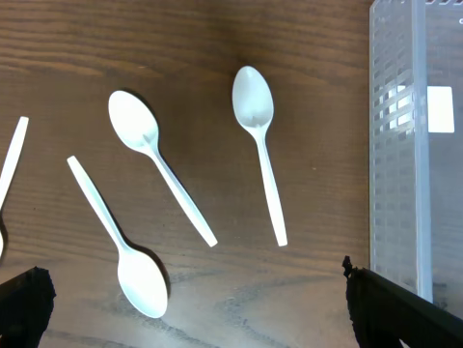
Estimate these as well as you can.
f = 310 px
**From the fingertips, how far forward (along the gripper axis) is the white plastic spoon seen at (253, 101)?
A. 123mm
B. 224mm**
B

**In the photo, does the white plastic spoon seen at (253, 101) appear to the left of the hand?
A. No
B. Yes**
A

